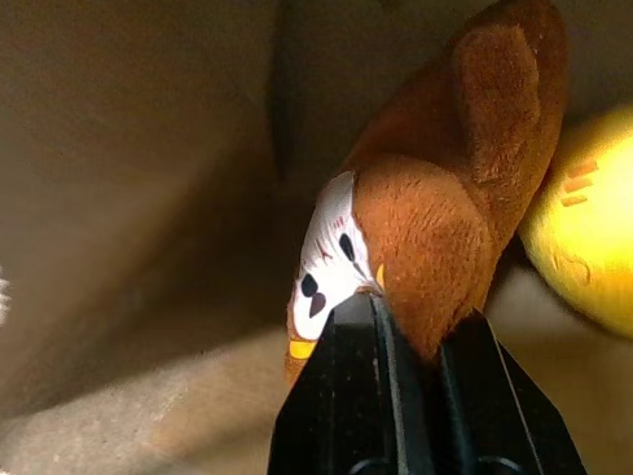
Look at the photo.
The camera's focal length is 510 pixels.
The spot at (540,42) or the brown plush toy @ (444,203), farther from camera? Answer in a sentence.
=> The farther one is the spot at (540,42).
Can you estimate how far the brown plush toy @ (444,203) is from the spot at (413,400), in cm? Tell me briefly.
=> ~3.2 centimeters
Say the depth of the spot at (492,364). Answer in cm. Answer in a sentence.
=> The spot at (492,364) sits about 6.9 centimeters away.
